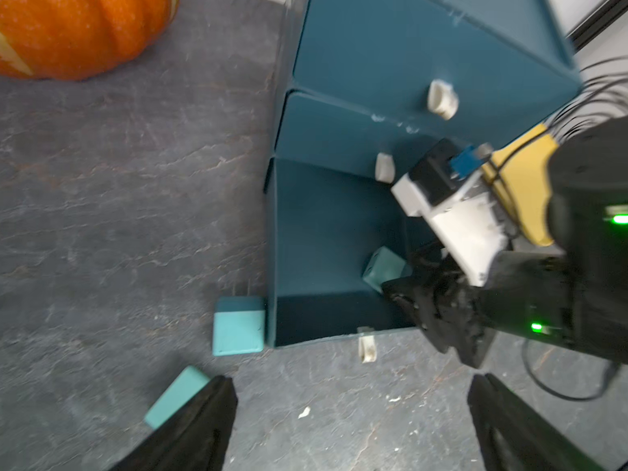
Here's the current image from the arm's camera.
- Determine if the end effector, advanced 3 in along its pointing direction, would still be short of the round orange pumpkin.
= yes
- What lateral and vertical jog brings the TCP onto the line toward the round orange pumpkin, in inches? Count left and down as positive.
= 8.6, -4.7
